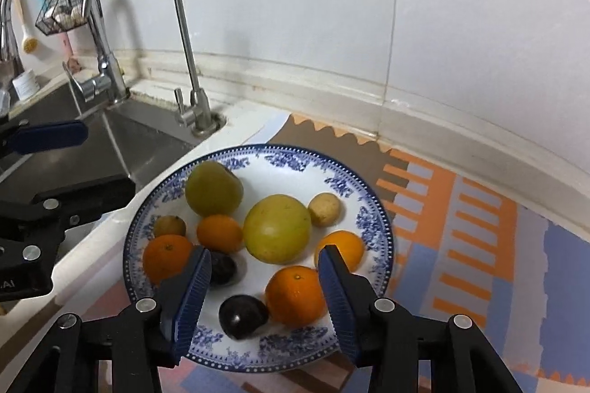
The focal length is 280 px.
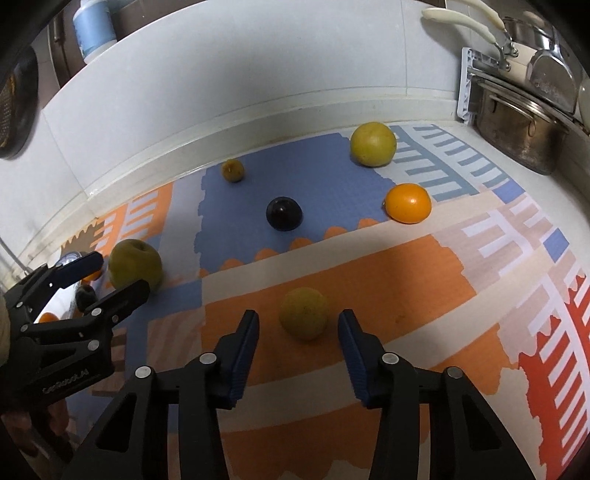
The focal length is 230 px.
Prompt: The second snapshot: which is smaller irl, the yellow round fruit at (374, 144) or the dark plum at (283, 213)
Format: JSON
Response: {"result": "dark plum"}

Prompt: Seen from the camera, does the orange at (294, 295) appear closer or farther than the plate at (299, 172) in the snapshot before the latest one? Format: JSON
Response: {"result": "closer"}

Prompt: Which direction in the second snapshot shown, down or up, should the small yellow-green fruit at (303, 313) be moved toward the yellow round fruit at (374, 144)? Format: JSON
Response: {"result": "up"}

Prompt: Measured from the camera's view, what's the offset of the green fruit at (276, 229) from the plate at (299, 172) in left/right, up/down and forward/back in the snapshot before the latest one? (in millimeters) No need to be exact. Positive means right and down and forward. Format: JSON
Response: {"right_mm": -26, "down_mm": 38, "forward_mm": -88}

